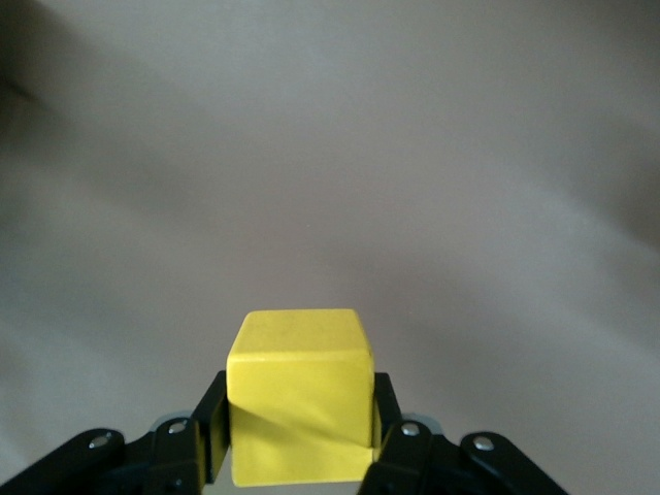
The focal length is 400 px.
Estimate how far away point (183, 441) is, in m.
0.110
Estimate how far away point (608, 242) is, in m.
0.440
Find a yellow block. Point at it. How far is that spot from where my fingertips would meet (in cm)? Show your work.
Where the fingertips would meet: at (306, 394), depth: about 16.4 cm
Yellow block: at (299, 363), depth: about 13.3 cm
Forward = object depth - fingertip depth = 13.3 - 16.4 = -3.1 cm
Right of the fingertips: about 0.0 cm
Down from the fingertips: about -2.2 cm
Total distance = sqrt(forward^2 + right^2 + down^2) = sqrt((-3.1)^2 + 0.0^2 + (-2.2)^2) = 3.8 cm
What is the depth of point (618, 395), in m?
0.487
